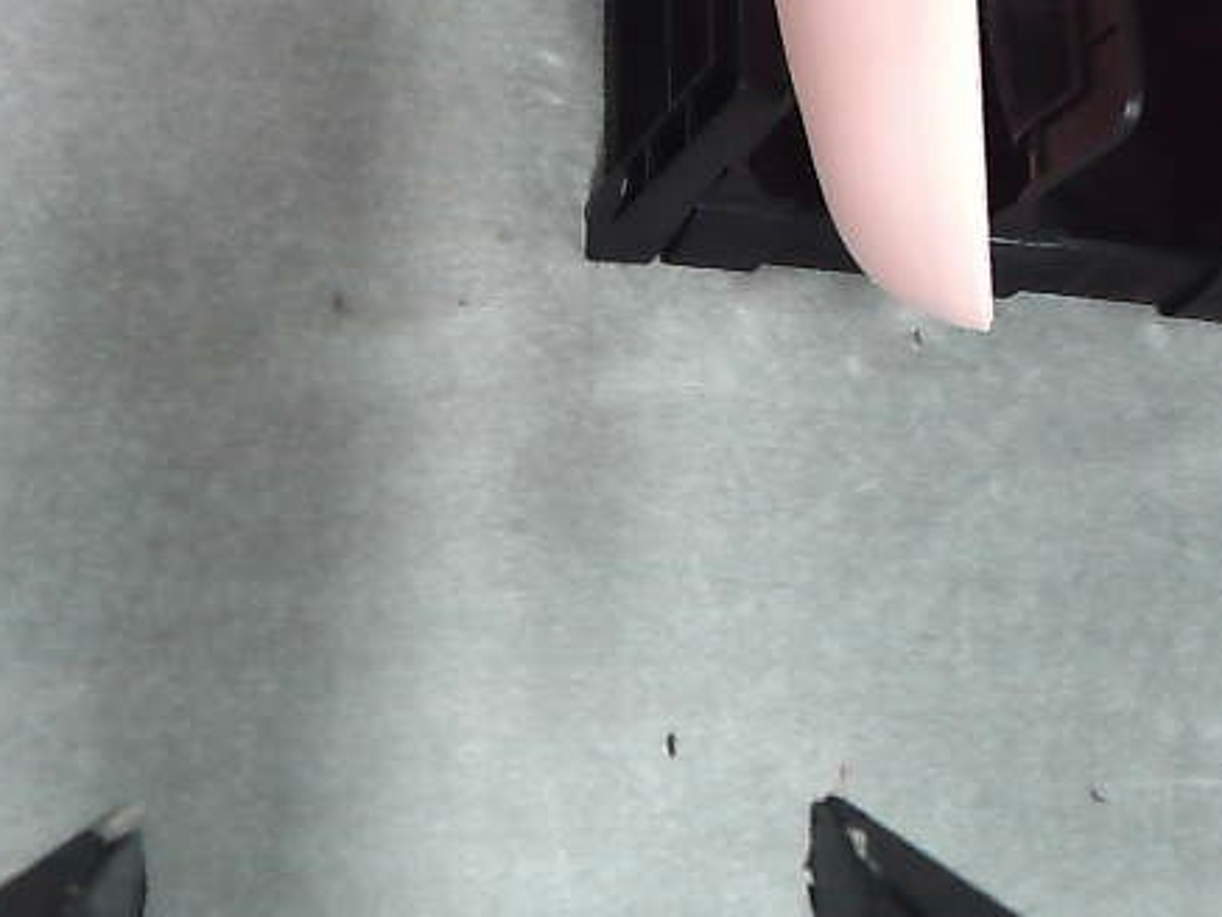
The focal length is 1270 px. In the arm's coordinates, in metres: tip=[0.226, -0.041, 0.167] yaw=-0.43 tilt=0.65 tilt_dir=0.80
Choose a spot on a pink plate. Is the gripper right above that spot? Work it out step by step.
Pink plate: pixel (873, 62)
Where the gripper would land: (313, 855)
Gap right in the picture: about 0.067 m
Gap up in the picture: about 0.113 m
Picture right, in the arm's axes = (cos(yaw), sin(yaw)) = (cos(-0.43), sin(-0.43)) = (0.909, -0.417)
Picture up, in the arm's axes = (-sin(yaw), cos(yaw)) = (0.417, 0.909)
Move = gap right * picture right + gap up * picture up = 0.067 * (0.909, -0.417) + 0.113 * (0.417, 0.909) = (0.108, 0.075) m
Target = tip + move = (0.226, -0.041) + (0.108, 0.075) = (0.334, 0.034) m
Distance to move = sqrt(0.108^2 + 0.075^2) = 0.131 m
Lined up (within 0.02 m)? 0.131 >= 0.02, so no
